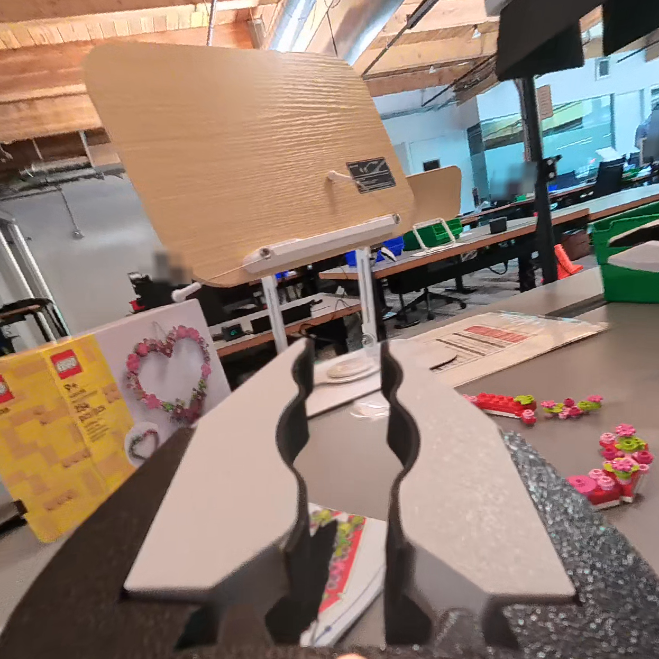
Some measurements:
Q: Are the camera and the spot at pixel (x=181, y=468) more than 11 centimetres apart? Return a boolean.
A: False
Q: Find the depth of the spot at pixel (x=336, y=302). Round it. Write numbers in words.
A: One hundred ninety-seven centimetres.
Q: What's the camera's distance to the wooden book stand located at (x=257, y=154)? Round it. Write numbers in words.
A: Forty-eight centimetres.
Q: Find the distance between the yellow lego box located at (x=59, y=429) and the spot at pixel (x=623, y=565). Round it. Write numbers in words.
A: Thirty-eight centimetres.
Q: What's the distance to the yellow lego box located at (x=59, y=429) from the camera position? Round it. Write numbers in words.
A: Thirty-four centimetres.
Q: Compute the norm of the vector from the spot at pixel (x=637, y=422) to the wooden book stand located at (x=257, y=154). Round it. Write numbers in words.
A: Forty-three centimetres.
